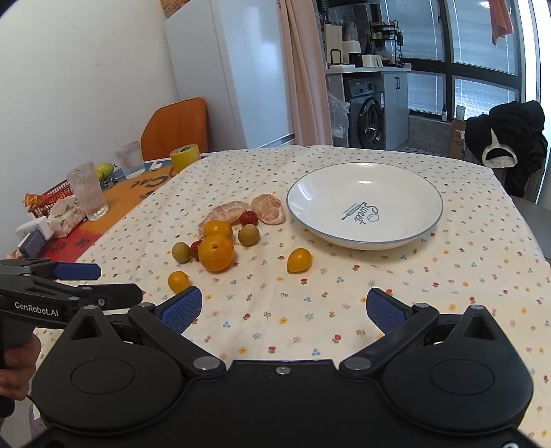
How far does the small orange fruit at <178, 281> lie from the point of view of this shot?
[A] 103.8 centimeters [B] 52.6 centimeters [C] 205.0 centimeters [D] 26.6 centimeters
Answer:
[D]
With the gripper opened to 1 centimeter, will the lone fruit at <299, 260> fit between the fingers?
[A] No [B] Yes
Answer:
[A]
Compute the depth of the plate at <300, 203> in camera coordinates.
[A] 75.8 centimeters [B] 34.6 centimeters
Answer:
[B]
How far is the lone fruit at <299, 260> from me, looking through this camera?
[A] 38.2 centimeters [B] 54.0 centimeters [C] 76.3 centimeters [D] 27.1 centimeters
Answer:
[D]
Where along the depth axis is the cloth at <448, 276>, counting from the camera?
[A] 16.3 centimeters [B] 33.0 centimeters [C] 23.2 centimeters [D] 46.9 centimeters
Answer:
[C]
